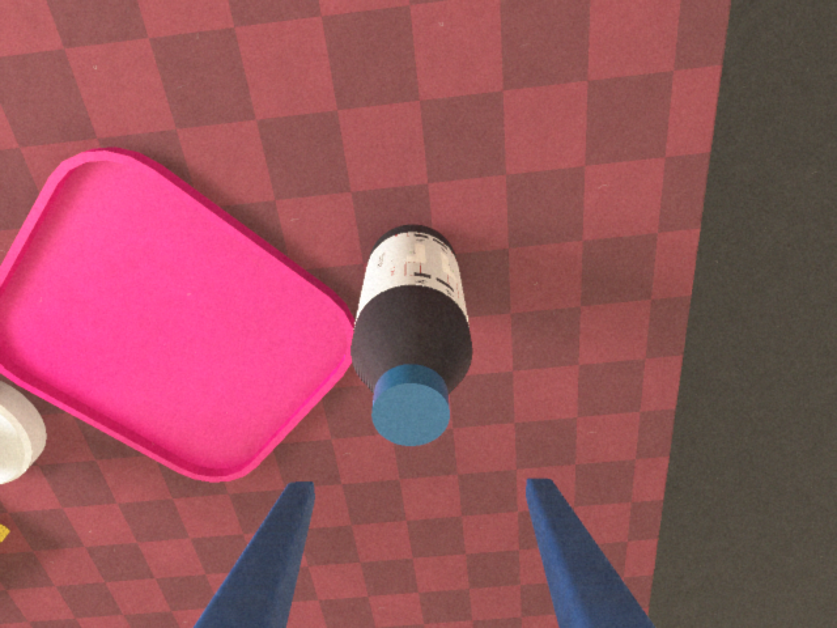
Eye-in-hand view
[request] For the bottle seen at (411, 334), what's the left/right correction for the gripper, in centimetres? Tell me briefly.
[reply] About 0.3cm to the left, I think.
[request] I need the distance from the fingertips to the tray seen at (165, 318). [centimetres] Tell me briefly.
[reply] Approximately 25.4cm.
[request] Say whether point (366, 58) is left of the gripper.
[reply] yes
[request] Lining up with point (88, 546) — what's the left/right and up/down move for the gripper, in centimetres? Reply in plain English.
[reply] 27.6cm to the left and 23.5cm down to line up with point (88, 546).
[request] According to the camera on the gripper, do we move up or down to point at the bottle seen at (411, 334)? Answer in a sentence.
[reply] The gripper should go up.
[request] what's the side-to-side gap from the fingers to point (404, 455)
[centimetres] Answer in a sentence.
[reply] It comes to 1.0cm to the left.
